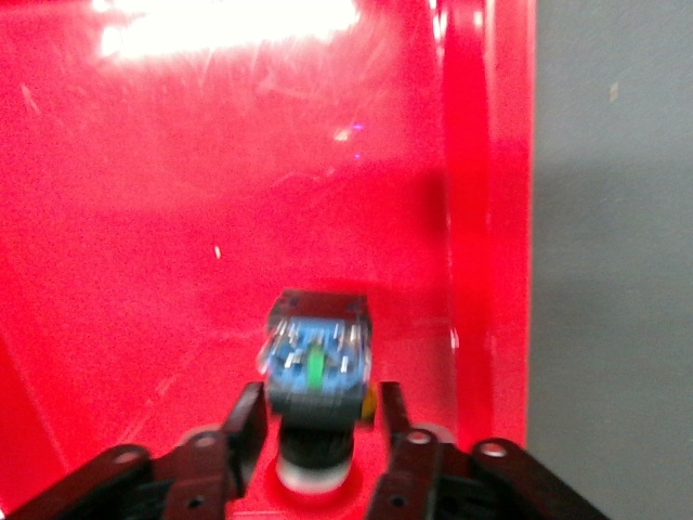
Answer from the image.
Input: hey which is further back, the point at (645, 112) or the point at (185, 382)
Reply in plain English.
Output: The point at (185, 382) is deeper.
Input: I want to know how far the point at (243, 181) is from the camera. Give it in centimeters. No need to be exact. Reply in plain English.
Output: 17cm, roughly.
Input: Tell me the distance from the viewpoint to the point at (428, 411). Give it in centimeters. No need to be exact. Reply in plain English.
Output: Estimated at 21cm.
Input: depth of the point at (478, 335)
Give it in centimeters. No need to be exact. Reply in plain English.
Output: The depth is 18cm.
